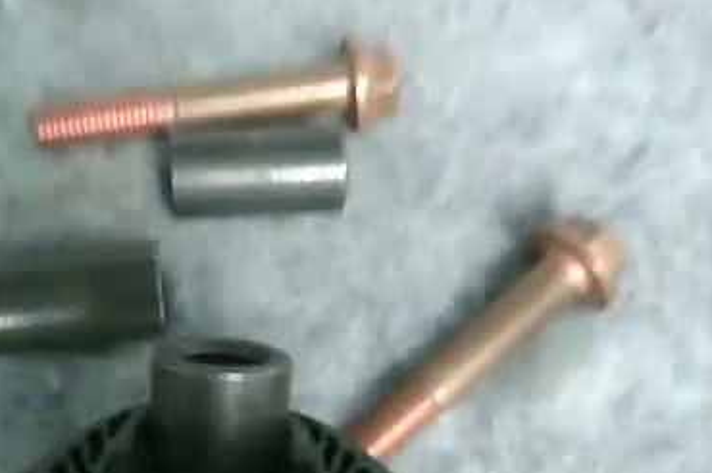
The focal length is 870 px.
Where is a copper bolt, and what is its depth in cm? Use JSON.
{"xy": [578, 266], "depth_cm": 16.1}
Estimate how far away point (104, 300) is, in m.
0.152
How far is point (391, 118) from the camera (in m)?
0.182
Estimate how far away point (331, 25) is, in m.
0.188
